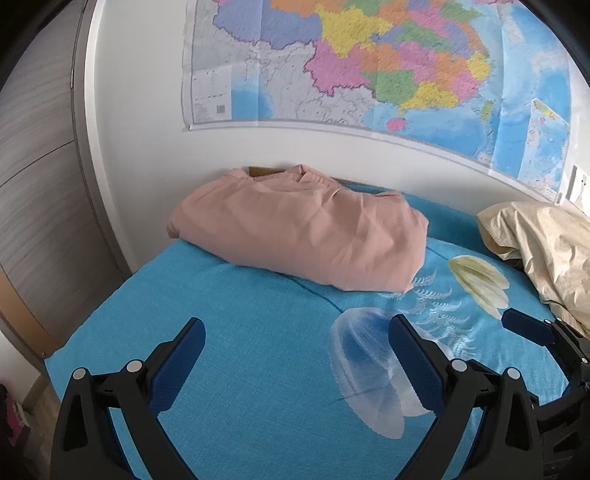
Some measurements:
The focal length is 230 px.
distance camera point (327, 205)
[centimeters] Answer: It's roughly 30.1 centimeters from the lens.
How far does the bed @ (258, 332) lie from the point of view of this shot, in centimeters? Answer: Maybe 20.5 centimeters.
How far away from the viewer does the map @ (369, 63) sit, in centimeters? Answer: It's 28.7 centimeters away.
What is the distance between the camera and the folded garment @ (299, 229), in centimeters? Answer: 27.1 centimeters from the camera.
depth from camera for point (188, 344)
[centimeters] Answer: I'd say 8.4 centimeters.
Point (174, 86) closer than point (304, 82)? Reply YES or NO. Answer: NO.
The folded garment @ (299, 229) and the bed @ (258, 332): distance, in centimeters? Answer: They're about 12.9 centimeters apart.
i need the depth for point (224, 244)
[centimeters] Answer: Close to 28.5 centimeters.
